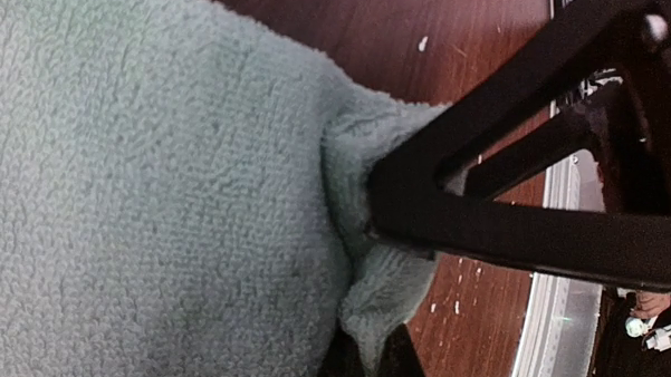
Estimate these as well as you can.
Operator: In which direction and by how much should the end effector translate sideways to align with the towel at (190, 152), in mm? Digits only. Use signs: + is left.
Robot: 31
Operator: If I'm looking through this camera, how far away is the towel at (190, 152), in mm? Digits only.
Robot: 59
